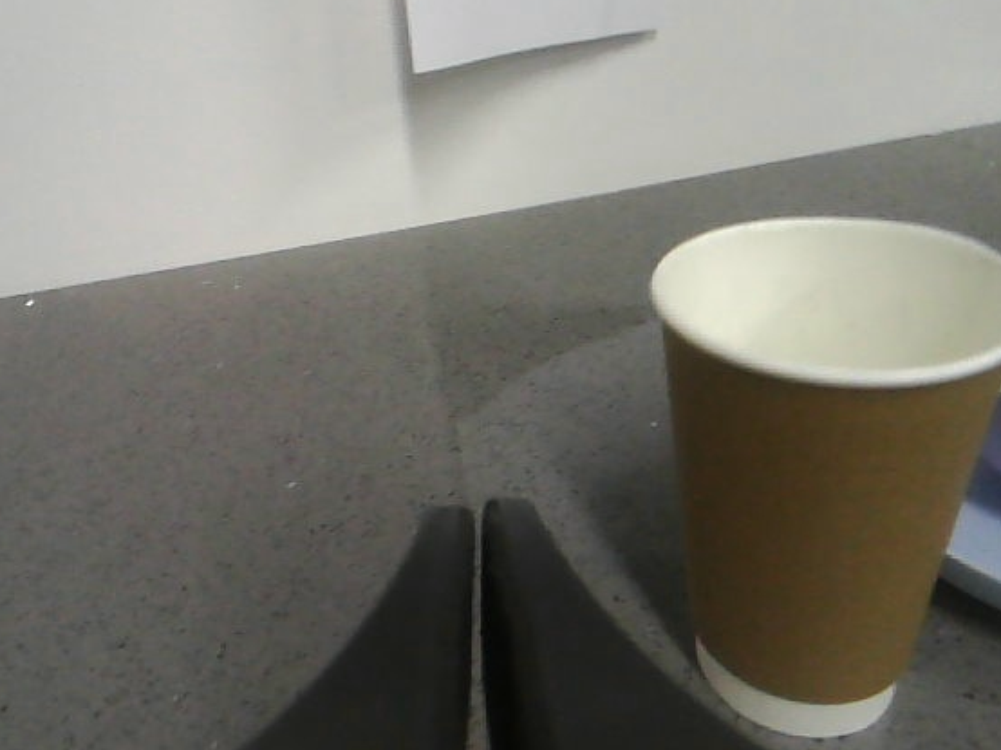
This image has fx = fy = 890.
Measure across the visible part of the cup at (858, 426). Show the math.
Real span ≈ 13.6 cm
Endpoints: (833, 218), (893, 701)
Span in pixels = √((893 - 833)² + (701 - 218)²) = 487 px
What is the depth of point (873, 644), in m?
0.230
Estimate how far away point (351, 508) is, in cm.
35.9
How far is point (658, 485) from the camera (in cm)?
35.8
